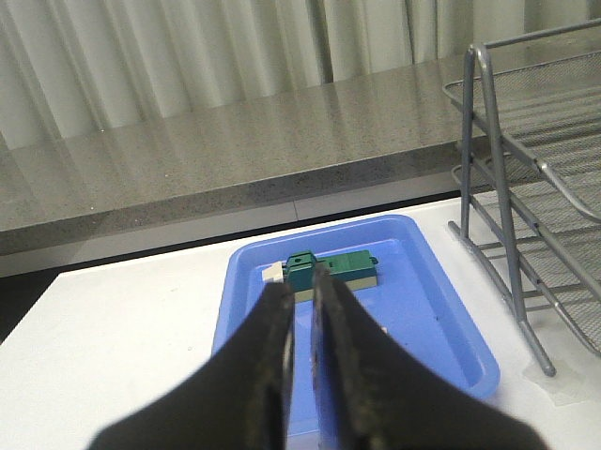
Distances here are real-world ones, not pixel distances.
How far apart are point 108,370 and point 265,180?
1.094 feet

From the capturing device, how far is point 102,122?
1336 millimetres

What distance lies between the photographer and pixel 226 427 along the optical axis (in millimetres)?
61

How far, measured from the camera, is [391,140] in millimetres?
747

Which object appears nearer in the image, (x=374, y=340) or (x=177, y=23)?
(x=374, y=340)

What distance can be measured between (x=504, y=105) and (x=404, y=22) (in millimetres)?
687

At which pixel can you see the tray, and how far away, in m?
(441, 320), 0.477 m

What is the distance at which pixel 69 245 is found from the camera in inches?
30.12

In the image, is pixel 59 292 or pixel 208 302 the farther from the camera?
pixel 59 292

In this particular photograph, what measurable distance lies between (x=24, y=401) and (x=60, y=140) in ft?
3.23

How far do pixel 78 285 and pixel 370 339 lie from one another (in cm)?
75.0

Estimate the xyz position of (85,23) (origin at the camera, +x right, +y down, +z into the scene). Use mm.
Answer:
(-554, -465, 1195)

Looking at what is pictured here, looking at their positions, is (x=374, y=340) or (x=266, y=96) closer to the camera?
(x=374, y=340)

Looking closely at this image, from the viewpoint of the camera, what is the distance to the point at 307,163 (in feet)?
2.40

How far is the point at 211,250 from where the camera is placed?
74.0cm

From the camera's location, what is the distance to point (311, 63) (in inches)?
47.96

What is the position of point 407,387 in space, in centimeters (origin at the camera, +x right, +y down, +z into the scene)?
(1.6, 2.8, 6.9)

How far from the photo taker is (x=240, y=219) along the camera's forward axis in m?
0.75
